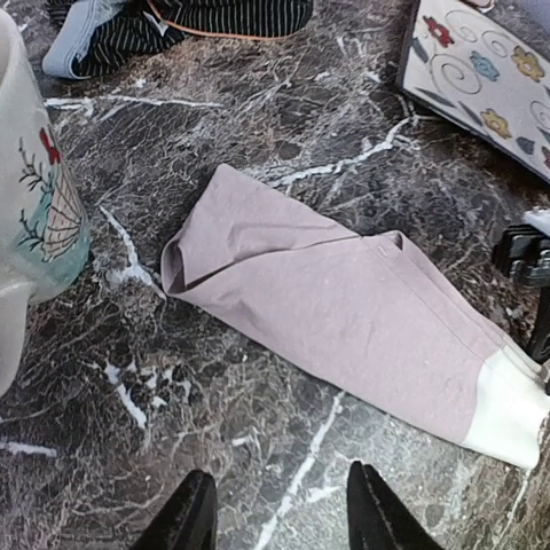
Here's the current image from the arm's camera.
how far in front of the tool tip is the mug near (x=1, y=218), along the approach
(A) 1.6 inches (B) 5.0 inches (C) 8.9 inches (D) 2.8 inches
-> A
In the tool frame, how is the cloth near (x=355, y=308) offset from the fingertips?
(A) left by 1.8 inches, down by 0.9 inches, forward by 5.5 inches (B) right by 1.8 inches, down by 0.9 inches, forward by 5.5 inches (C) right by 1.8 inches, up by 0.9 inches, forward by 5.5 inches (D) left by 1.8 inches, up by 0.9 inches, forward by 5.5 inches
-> B
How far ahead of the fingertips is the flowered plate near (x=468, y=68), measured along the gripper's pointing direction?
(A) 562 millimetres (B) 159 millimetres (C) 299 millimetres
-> C
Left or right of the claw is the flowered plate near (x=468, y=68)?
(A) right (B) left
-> A
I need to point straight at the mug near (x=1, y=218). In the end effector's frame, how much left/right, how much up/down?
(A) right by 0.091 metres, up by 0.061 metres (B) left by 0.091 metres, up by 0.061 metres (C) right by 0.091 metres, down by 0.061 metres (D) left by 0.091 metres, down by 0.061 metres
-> B
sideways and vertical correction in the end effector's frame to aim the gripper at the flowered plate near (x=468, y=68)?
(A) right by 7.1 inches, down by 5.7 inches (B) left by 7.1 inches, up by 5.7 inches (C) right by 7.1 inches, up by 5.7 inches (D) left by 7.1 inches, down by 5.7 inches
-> C
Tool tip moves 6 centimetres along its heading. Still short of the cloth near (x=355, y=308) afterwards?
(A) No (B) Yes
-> B
